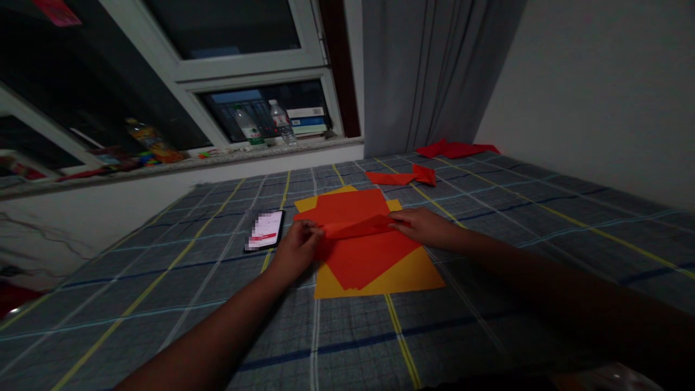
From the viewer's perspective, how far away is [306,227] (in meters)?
0.347

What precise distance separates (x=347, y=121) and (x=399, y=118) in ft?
0.732

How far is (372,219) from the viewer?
0.346m

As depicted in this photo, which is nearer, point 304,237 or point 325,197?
point 304,237

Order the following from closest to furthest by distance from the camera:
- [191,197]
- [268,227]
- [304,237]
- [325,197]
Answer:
[304,237] → [268,227] → [325,197] → [191,197]

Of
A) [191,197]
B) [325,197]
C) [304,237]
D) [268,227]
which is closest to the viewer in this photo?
[304,237]

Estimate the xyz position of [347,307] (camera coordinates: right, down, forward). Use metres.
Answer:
(-0.008, 0.222, 0.261)

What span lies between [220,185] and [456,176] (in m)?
0.983

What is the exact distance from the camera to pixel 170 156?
74.6 cm

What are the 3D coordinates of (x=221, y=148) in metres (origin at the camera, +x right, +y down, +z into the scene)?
(-0.629, -0.304, 0.834)

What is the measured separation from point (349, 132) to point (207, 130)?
0.634 m

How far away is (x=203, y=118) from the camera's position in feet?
2.447

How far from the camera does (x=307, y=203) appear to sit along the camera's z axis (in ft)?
1.817

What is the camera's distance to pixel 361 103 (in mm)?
708

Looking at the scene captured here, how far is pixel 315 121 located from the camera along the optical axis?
30.83 inches

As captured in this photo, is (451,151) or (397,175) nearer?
(397,175)

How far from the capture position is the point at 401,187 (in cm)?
57.5

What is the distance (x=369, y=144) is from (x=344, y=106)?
0.230 metres

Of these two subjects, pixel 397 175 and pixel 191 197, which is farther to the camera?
pixel 191 197

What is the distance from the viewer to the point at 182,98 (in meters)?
0.680

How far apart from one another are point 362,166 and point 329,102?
431 millimetres

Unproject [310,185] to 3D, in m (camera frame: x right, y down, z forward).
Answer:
(-0.163, -0.053, 0.669)

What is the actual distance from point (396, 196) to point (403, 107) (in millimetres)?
522
